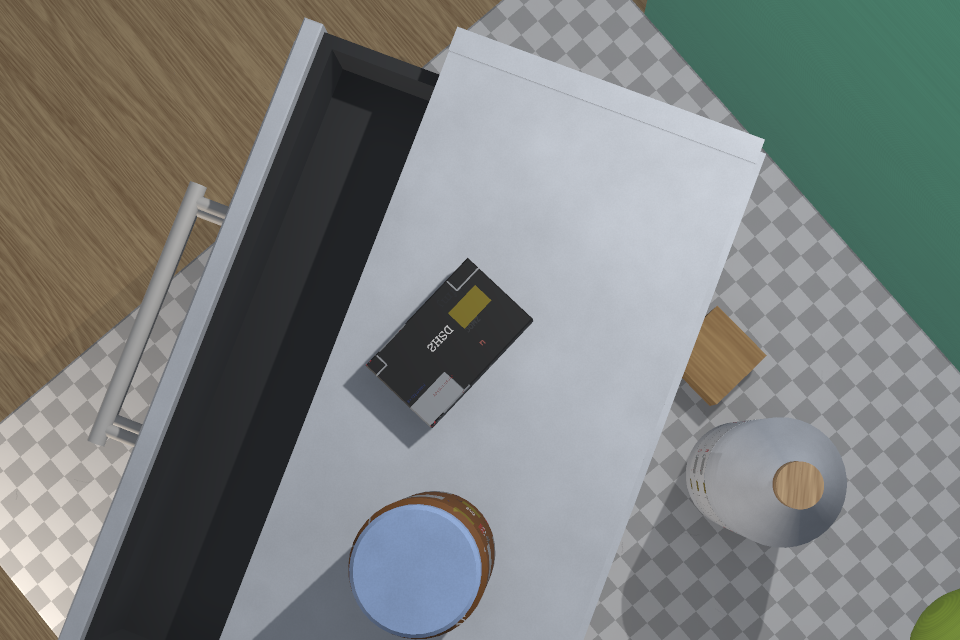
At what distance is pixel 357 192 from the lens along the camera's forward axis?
38.53 inches

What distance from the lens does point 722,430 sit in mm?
1191

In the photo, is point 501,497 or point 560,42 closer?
point 501,497

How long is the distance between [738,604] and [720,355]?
209 mm

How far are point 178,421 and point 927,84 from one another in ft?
2.310

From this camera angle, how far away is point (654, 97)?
1323 mm

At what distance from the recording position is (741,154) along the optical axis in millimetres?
891

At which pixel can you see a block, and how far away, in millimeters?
(720, 357), 1248 millimeters

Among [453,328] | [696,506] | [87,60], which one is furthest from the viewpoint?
[87,60]

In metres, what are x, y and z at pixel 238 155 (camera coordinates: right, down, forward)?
(-0.341, -0.232, 2.220)

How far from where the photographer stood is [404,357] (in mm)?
870

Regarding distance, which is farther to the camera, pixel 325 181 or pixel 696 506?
pixel 696 506

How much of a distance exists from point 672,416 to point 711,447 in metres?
0.145

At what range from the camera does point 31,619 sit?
2181 millimetres

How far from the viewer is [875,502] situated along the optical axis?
1289 mm

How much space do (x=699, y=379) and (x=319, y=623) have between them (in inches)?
18.42

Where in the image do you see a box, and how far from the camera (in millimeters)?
(449,343), 869 millimeters

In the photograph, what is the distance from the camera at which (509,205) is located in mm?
895

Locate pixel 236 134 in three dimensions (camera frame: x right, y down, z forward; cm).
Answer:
(-34.4, -26.2, 222.3)
